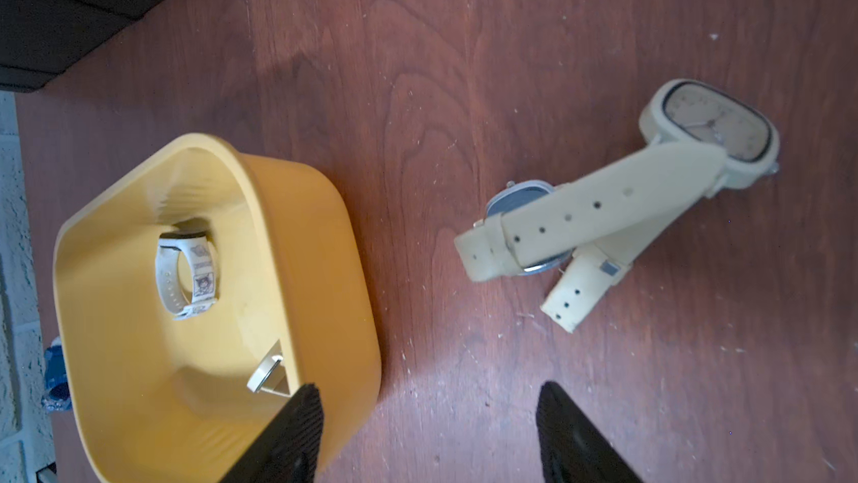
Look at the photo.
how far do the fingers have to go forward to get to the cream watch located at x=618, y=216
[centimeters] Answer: 1.0 cm
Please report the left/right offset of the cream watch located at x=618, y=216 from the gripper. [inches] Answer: Right by 1.7 in
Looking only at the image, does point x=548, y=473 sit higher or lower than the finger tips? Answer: Lower
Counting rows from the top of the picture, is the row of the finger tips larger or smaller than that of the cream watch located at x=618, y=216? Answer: Larger
